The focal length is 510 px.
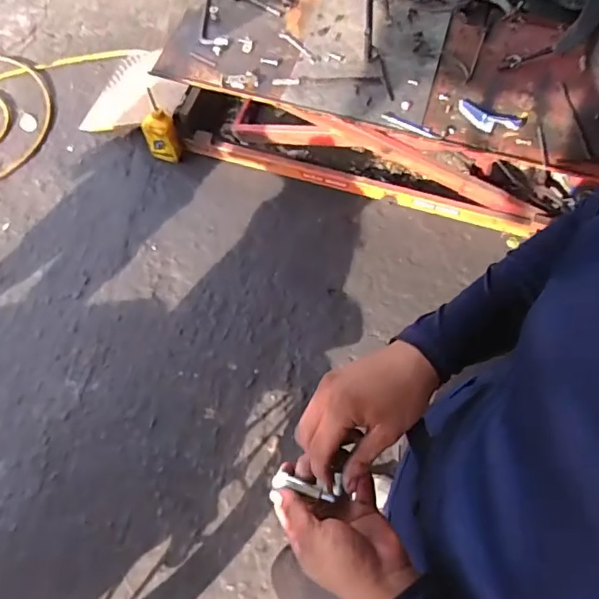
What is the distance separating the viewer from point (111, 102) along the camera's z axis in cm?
191.2

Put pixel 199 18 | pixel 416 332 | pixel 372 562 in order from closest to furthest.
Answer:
pixel 372 562
pixel 416 332
pixel 199 18

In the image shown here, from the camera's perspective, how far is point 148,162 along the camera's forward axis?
1891 millimetres

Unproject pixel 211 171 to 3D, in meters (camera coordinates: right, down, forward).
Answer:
(-0.310, -0.451, 1.809)

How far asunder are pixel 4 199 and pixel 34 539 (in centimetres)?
112.0

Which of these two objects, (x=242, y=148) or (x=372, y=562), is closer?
(x=372, y=562)

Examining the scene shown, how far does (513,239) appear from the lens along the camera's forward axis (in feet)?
5.661

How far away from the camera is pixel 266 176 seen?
184.6cm

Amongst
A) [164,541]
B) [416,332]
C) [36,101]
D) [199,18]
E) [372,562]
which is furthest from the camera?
[36,101]

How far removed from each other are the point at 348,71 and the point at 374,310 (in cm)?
71.7

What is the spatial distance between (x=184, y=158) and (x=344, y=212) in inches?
24.07

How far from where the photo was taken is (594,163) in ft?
4.458

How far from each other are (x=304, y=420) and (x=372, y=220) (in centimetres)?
139.2

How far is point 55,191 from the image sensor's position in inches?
71.07

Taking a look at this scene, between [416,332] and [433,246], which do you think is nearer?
[416,332]

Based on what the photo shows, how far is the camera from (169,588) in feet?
4.232

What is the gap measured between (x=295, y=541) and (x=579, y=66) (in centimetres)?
156.8

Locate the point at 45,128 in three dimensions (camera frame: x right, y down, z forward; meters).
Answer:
(-0.940, -0.631, 1.894)

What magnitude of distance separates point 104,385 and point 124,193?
0.732 metres

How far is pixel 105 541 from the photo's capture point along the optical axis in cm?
129.0

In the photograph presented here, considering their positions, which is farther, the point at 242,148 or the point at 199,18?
the point at 242,148

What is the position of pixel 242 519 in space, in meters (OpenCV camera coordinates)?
(-0.149, 0.579, 1.350)

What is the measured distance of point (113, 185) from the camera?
1849 mm
